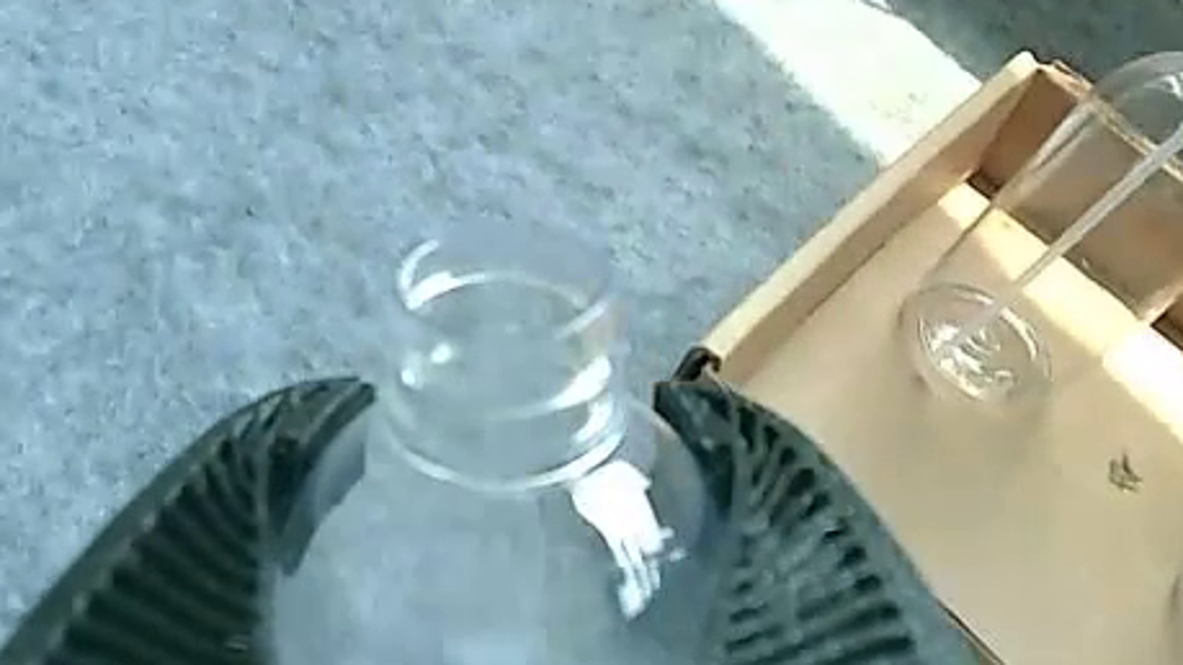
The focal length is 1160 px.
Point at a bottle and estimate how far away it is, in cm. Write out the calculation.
Location: (493, 588)
Endpoints: (295, 509), (710, 509)
Apparent span = 710 - 295 = 415 px
Actual span ≈ 3.7 cm
Depth = focal length * actual span / apparent span = 1160 * 3.7 / 415 = 10.3 cm
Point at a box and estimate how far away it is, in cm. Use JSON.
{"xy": [1045, 521], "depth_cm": 26.3}
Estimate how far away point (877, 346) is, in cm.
28.4
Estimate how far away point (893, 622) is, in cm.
8.6
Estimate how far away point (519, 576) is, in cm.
10.4
